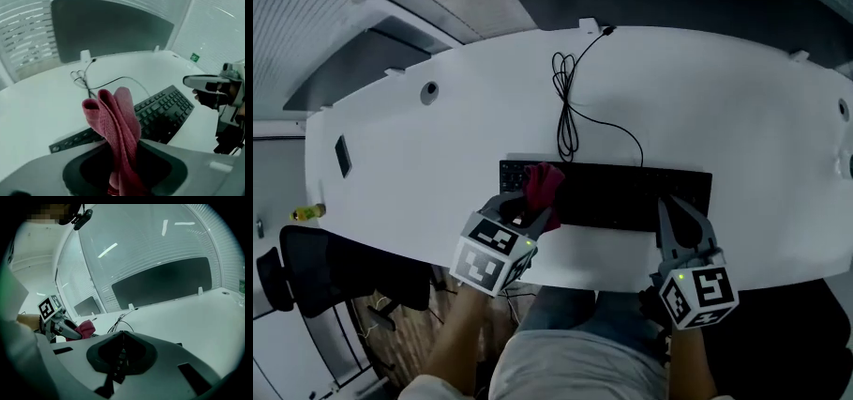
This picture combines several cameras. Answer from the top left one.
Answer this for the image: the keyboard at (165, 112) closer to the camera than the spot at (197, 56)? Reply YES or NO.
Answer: YES
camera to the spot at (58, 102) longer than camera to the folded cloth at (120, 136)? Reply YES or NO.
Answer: YES
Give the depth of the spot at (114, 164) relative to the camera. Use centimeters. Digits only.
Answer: 8.6
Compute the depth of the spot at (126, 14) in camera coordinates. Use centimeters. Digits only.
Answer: 30.2
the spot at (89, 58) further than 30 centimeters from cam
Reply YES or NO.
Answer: YES
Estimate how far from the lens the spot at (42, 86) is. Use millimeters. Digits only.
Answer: 246
